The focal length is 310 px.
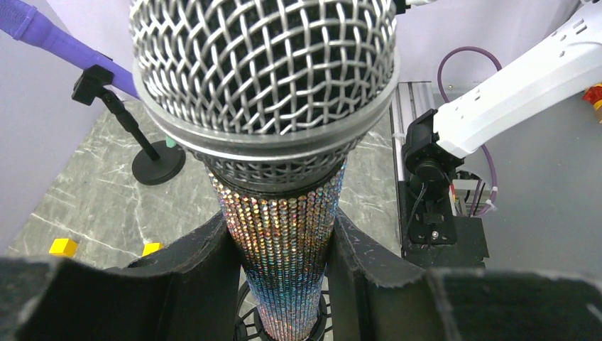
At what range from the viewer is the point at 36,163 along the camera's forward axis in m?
0.613

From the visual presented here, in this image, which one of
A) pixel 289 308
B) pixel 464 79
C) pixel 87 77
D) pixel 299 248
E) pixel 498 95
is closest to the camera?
pixel 299 248

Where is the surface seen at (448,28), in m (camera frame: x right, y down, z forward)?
(0.288, -0.279, 0.591)

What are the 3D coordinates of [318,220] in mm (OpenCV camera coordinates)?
(5, 14, 91)

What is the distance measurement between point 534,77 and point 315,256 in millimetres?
323

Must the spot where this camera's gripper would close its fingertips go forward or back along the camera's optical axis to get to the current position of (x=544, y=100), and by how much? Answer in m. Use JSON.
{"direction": "forward", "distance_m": 0.163}

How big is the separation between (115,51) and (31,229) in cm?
42.0

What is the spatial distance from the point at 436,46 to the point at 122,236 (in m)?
0.710

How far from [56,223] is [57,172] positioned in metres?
0.137

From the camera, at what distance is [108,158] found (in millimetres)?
668

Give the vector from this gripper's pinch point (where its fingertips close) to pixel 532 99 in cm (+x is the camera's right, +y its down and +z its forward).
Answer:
(24.7, -9.4, 16.6)

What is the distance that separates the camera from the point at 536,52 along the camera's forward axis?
0.306 meters

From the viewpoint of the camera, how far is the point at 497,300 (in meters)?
0.032

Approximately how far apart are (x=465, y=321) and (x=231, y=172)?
0.171 ft

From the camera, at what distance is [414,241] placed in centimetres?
47.2

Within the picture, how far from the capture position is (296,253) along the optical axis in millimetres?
99

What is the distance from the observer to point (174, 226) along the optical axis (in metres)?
0.549

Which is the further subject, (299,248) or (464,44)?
(464,44)

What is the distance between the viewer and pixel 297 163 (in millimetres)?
63

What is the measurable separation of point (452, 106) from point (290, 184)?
1.271 ft

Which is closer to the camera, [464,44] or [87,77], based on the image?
[87,77]

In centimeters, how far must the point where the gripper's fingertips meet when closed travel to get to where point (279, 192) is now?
7.5

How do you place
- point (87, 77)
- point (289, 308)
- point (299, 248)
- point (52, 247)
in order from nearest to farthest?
point (299, 248), point (289, 308), point (87, 77), point (52, 247)

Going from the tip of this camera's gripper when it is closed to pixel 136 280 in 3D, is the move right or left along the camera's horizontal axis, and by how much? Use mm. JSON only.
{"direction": "left", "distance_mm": 17}

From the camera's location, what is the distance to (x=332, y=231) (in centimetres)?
10.8

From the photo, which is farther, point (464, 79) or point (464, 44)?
point (464, 79)

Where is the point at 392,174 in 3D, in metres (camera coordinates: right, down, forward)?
(0.170, 0.003, 0.563)
